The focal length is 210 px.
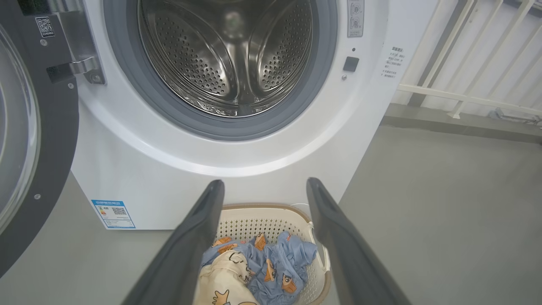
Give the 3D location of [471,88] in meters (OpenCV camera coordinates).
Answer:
(1.291, -0.385, 1.290)

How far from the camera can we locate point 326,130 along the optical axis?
40.0cm

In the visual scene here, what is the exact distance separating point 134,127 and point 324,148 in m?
0.35

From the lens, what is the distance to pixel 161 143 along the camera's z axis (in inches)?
14.92

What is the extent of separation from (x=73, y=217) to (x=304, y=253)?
590 millimetres

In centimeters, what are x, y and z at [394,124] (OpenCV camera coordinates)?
(77.1, -14.4, 129.1)

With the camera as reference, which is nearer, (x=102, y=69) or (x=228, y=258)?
(x=102, y=69)

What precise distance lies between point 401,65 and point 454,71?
134.8 centimetres

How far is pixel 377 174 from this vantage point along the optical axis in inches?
34.11

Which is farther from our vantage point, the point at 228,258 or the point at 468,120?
the point at 468,120

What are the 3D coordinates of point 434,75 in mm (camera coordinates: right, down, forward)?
(1015, -453, 1263)

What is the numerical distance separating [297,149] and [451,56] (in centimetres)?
138.1

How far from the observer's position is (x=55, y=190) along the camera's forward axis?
0.25 meters

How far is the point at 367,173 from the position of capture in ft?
2.85

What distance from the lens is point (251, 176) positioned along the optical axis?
43.5 centimetres

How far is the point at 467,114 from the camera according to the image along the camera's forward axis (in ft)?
4.75

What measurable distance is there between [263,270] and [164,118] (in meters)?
0.37

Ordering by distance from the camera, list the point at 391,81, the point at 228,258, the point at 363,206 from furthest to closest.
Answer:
the point at 363,206
the point at 228,258
the point at 391,81

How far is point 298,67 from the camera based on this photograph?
0.35 meters

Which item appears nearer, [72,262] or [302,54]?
[302,54]

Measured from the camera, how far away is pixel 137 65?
0.29 meters

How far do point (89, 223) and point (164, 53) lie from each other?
0.49 meters

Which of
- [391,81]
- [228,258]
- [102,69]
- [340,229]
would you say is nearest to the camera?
[340,229]
